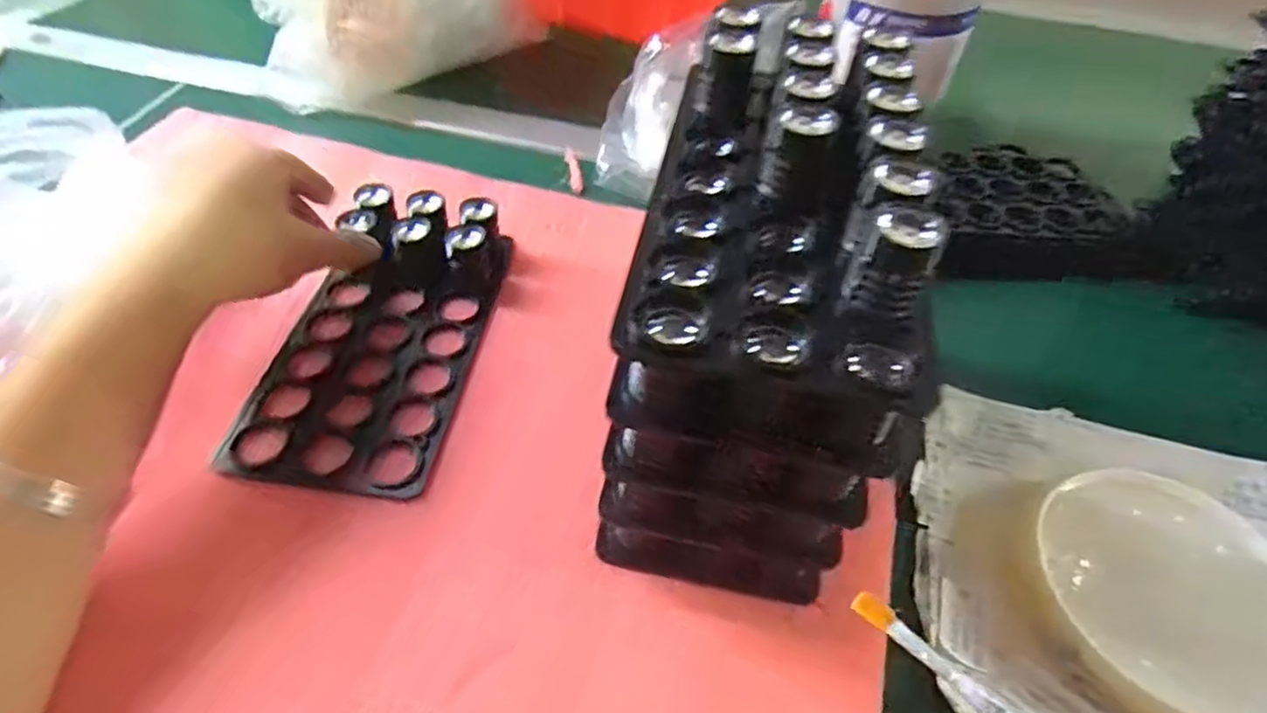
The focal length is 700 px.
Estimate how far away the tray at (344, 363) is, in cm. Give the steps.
Edges: (460, 226), (351, 495)
Physical size ≈ 15.6 cm
Apparent size = √((460 - 351)² + (495 - 226)²) = 290 px
Distance from the camera = focal length × physical size / apparent size = 700 × 15.6 / 290 = 37.7 cm
